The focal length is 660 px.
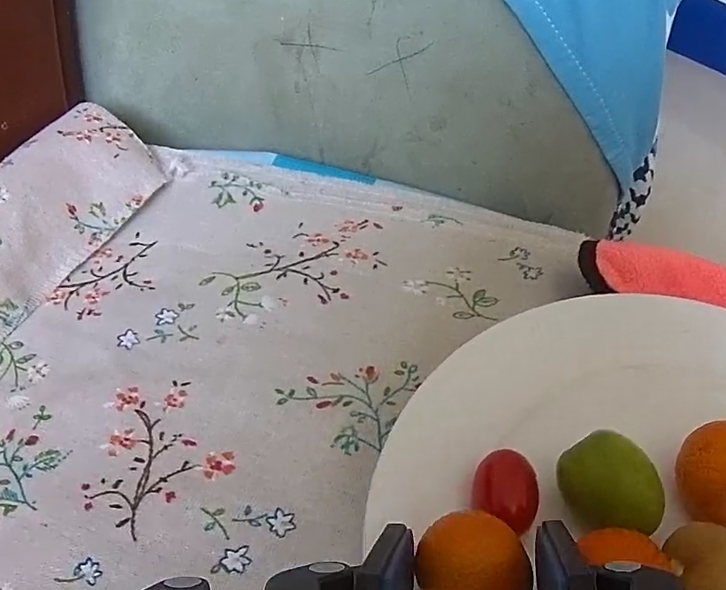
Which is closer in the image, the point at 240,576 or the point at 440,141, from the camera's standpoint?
the point at 240,576

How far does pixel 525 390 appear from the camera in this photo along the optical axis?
222mm

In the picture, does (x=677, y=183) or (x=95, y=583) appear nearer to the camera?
(x=95, y=583)

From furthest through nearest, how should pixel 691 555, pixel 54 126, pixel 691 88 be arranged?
1. pixel 691 88
2. pixel 54 126
3. pixel 691 555

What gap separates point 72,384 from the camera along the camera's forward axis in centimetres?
23.8

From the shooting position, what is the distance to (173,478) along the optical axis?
0.207 meters

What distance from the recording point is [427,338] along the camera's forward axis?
0.263m

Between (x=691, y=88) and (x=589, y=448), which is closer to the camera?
(x=589, y=448)

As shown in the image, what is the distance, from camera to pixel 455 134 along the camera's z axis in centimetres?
32.4

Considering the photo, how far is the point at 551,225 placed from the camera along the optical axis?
0.336 m

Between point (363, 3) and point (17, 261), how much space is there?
0.197 metres

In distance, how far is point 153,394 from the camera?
234 millimetres

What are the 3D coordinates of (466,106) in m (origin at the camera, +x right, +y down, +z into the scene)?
(0.048, -0.093, 0.312)

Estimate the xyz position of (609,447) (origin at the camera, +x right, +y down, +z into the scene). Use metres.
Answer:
(0.071, 0.044, 0.179)

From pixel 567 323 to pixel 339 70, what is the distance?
6.91 inches

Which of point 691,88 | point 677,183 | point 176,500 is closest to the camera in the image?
point 176,500

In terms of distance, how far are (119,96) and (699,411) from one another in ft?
1.165

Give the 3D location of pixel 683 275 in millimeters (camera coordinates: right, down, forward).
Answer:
(133, -11, 255)

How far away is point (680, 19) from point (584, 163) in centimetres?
150.8

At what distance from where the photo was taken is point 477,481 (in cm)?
18.9

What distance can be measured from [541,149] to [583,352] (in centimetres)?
12.4

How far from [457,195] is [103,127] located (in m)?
0.194

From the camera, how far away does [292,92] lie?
34.0cm
